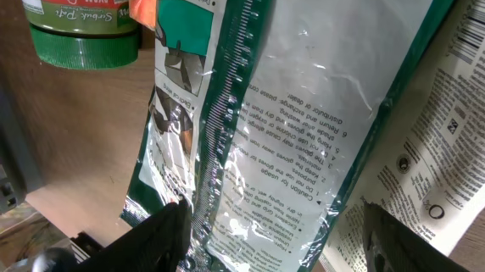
[request] tool tip to the green-lidded plastic jar, in tool frame
[reply] 11.9 cm to the left, 5.1 cm up and 10.9 cm forward
[request] How far do I need to slide sideways to line up with the white label @ (462,135)?
[reply] 6.0 cm to the right
